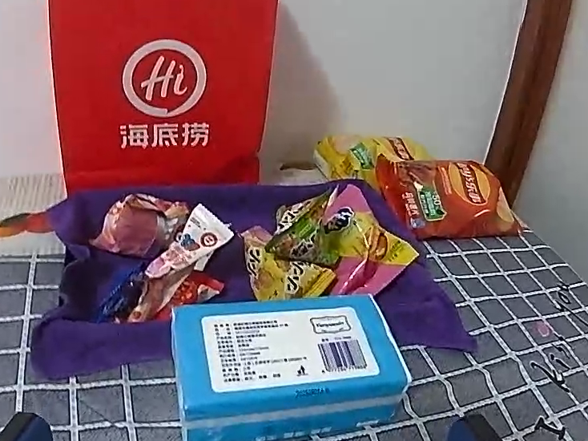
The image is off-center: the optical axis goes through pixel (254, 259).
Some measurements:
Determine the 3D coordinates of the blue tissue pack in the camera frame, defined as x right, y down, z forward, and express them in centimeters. 1.0, 6.0, 31.5
